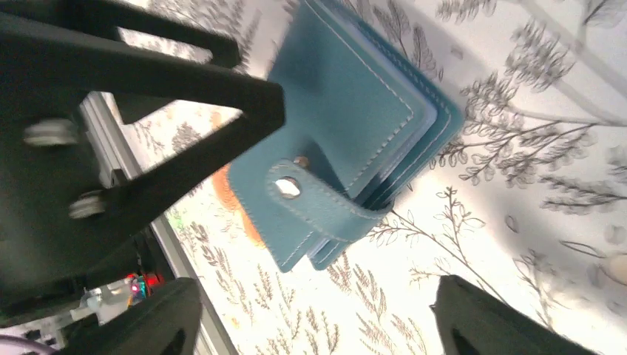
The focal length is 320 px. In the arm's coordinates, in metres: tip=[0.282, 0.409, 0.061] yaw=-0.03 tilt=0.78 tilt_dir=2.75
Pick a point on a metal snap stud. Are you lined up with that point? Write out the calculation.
Metal snap stud: pixel (286, 184)
Going straight down, the gripper lands at: (405, 245)
Error right in the image ≈ -0.033 m
Error up in the image ≈ 0.027 m
Image right, in the arm's axes = (cos(yaw), sin(yaw)) = (cos(-0.03), sin(-0.03)) = (1.000, -0.030)
Image up, in the arm's axes = (-sin(yaw), cos(yaw)) = (0.030, 1.000)
Move = error right * image right + error up * image up = -0.033 * (1.000, -0.030) + 0.027 * (0.030, 1.000) = (-0.032, 0.028) m
Target = tip + move = (0.282, 0.409) + (-0.032, 0.028) = (0.250, 0.437) m
Distance to move = sqrt((-0.032)^2 + 0.028^2) = 0.043 m
Lined up (within 0.02 m)? 0.043 >= 0.02, so no
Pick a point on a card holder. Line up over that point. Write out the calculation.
Card holder: pixel (319, 179)
Going straight down, the gripper lands at: (405, 245)
Error right in the image ≈ -0.021 m
Error up in the image ≈ 0.029 m
Image right, in the arm's axes = (cos(yaw), sin(yaw)) = (cos(-0.03), sin(-0.03)) = (1.000, -0.030)
Image up, in the arm's axes = (-sin(yaw), cos(yaw)) = (0.030, 1.000)
Move = error right * image right + error up * image up = -0.021 * (1.000, -0.030) + 0.029 * (0.030, 1.000) = (-0.020, 0.030) m
Target = tip + move = (0.282, 0.409) + (-0.020, 0.030) = (0.262, 0.439) m
Distance to move = sqrt((-0.020)^2 + 0.030^2) = 0.036 m
Lined up already (within 0.02 m)? 0.036 >= 0.02, so no
